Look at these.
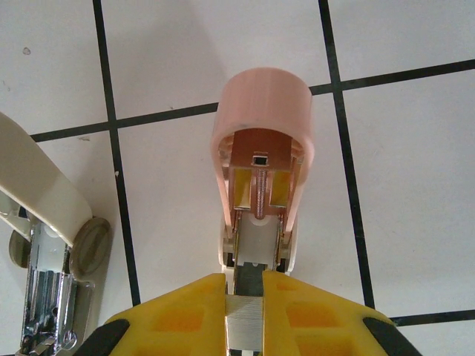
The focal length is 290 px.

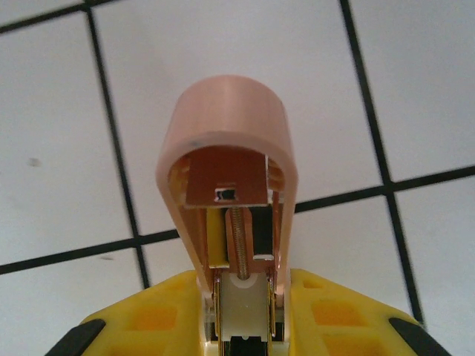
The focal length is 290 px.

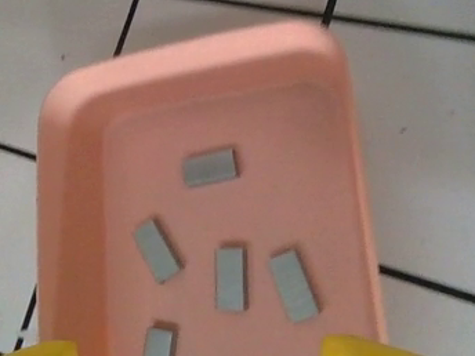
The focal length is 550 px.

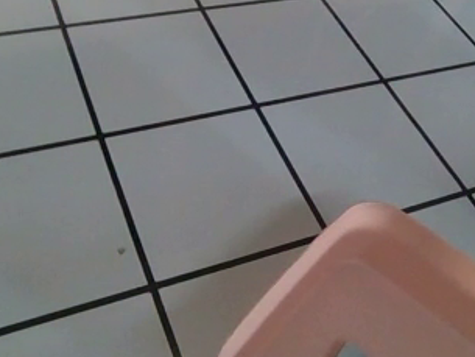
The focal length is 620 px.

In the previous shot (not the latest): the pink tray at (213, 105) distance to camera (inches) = 10.0
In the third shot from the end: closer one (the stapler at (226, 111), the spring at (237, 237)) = stapler
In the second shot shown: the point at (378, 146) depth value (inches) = 4.3
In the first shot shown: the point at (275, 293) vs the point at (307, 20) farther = point at (307, 20)
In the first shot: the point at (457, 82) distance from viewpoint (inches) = 4.7
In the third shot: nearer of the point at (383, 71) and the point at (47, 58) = point at (383, 71)
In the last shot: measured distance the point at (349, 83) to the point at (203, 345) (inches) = 8.4
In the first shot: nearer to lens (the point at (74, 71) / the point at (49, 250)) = point at (49, 250)
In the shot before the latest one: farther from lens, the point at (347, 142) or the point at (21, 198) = point at (21, 198)
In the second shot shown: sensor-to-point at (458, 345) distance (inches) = 4.2
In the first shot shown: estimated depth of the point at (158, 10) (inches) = 5.2
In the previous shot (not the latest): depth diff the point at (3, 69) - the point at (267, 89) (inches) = 1.9
